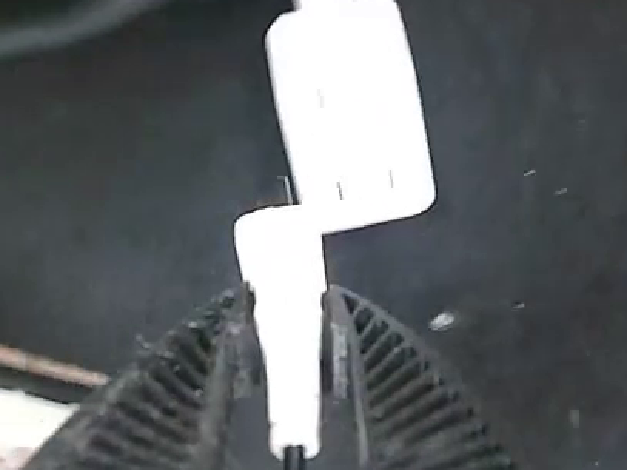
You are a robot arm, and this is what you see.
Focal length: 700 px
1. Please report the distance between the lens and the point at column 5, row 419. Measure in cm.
Looks like 18.8 cm.
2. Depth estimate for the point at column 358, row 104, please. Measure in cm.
14.6 cm, roughly.
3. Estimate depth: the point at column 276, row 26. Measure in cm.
Estimated at 14.4 cm.
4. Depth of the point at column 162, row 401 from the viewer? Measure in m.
Depth: 0.099 m.
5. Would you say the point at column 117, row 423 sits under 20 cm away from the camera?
yep
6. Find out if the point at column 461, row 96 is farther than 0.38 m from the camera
nope
